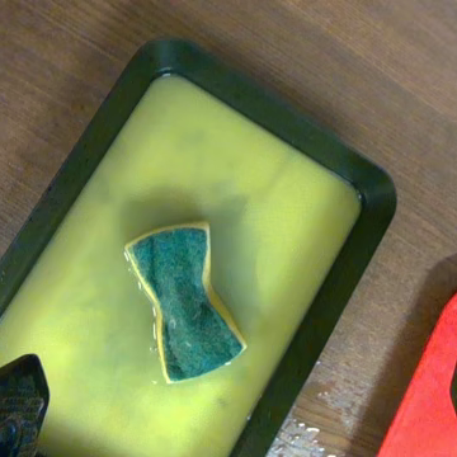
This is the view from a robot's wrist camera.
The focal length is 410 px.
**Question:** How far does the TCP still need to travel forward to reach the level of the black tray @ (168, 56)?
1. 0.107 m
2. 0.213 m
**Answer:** 2.

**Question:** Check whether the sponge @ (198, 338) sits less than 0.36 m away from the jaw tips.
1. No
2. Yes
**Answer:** 2.

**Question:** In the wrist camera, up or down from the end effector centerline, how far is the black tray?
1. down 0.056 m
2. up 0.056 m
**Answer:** 2.

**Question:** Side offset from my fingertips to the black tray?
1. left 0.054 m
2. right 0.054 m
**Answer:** 1.

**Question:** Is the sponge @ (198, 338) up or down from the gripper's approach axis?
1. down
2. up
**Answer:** 1.

